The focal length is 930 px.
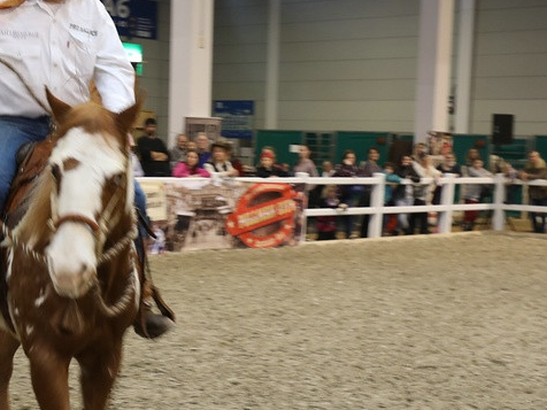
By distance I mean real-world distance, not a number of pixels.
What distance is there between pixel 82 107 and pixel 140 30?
2584 centimetres

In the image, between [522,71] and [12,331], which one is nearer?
[12,331]

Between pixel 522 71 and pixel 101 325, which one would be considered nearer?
pixel 101 325

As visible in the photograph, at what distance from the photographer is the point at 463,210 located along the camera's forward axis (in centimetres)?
1804

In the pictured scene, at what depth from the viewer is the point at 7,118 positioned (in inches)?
152

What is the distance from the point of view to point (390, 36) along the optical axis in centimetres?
2686

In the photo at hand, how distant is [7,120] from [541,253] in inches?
459

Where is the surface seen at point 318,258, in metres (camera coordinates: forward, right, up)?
(12.68, 0.61, -0.74)

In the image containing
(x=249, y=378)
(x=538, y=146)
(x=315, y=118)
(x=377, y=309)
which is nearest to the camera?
(x=249, y=378)

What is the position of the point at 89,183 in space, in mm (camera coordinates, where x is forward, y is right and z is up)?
(2917, -579, 67)

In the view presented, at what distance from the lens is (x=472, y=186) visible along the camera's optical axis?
1872 cm

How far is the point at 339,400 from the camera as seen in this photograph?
5.48 metres

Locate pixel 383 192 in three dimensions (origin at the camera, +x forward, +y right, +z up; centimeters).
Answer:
(1601, 186, 20)

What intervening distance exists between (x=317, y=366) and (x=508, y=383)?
125 cm

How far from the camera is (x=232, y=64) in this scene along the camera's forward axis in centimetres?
3045

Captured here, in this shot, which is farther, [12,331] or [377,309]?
[377,309]

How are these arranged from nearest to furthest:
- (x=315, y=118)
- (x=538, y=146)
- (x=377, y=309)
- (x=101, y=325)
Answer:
(x=101, y=325)
(x=377, y=309)
(x=538, y=146)
(x=315, y=118)

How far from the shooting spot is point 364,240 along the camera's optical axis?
49.5ft

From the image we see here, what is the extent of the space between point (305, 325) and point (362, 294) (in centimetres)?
193

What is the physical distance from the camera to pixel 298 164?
16220mm

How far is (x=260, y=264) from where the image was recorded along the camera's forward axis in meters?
11.8

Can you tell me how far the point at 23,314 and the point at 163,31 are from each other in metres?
26.9

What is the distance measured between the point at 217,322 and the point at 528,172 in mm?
12277
